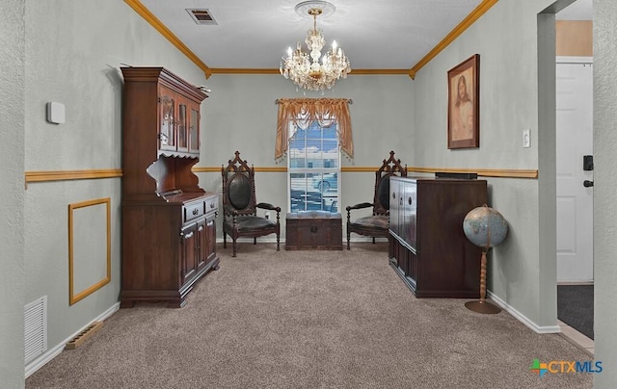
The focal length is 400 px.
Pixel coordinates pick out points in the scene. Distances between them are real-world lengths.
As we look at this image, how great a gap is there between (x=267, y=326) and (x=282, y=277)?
1.43 m

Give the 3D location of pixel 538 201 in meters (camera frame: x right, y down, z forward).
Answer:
(1.71, 0.05, 2.98)

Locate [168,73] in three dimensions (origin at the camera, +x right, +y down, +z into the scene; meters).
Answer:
(-1.27, -1.10, 3.63)

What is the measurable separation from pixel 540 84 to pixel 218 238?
516 cm

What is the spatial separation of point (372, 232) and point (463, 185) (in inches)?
86.6

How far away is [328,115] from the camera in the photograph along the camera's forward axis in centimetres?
665

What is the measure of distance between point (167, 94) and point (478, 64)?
309 centimetres

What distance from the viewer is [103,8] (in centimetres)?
323

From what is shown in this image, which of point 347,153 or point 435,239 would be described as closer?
point 435,239

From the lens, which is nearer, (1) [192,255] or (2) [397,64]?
(1) [192,255]

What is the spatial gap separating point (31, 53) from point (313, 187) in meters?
4.82

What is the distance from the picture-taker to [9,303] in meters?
1.08

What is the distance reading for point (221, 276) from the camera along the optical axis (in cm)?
450

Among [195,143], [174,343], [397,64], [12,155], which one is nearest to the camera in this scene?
[12,155]

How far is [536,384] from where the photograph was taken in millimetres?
2207

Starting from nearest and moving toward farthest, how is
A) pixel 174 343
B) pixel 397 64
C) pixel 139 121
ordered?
pixel 174 343 → pixel 139 121 → pixel 397 64

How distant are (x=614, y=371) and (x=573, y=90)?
3441mm

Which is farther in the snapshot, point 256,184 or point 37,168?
point 256,184

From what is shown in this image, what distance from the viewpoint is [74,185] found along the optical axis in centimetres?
284

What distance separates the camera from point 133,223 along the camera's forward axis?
3.53 m

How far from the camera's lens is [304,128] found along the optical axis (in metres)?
6.67

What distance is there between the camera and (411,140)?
672 cm

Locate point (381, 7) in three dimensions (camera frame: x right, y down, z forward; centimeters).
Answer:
(73, -189, 402)
